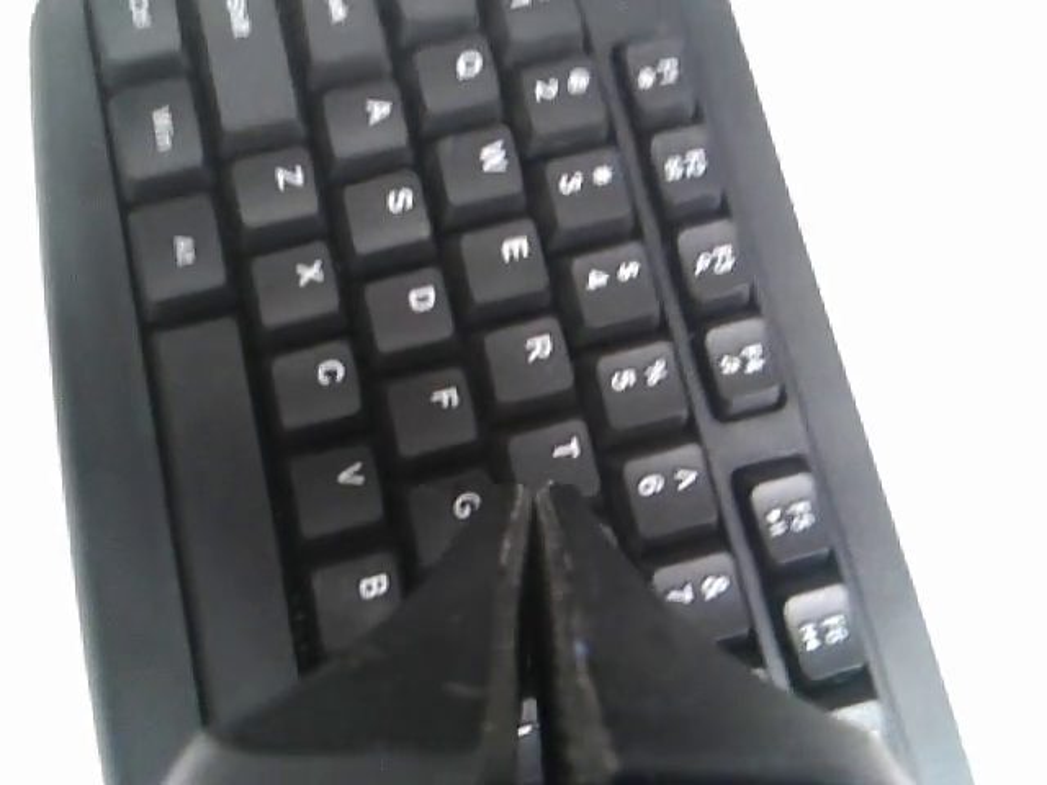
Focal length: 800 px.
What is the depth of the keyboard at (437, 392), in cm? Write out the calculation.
Physical size ≈ 14.4 cm
Opposite edges: (56, 392), (848, 392)
Apparent size = 848 − 56 = 792 px
Distance from the camera = focal length × physical size / apparent size = 800 × 14.4 / 792 = 14.5 cm
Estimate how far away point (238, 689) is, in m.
0.135
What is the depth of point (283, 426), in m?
0.142
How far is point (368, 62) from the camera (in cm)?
15.5
